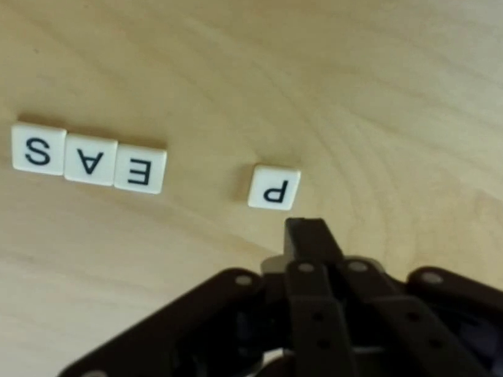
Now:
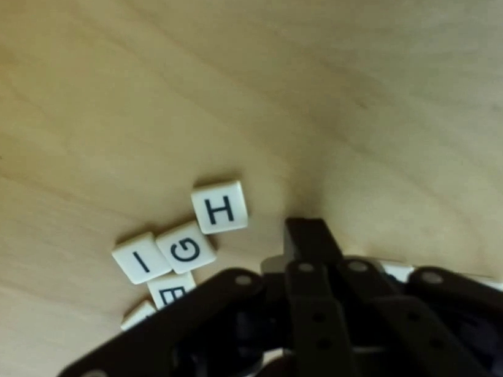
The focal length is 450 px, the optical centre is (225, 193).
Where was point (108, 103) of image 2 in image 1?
out of view
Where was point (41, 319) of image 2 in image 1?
out of view
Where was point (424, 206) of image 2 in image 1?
[61, 59]
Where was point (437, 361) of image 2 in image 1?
on the gripper
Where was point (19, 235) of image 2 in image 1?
out of view
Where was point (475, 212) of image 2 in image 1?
[118, 69]
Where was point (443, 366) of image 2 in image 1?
on the gripper
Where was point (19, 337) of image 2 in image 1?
out of view
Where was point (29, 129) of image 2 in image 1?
out of view
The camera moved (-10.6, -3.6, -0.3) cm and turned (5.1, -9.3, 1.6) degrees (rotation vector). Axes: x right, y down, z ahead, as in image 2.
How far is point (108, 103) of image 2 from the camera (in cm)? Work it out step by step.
In image 1: out of view, so can't triangulate
Depth ≈ 15.5 cm
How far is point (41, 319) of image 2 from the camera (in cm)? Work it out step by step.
In image 1: out of view, so can't triangulate
Depth ≈ 20.4 cm
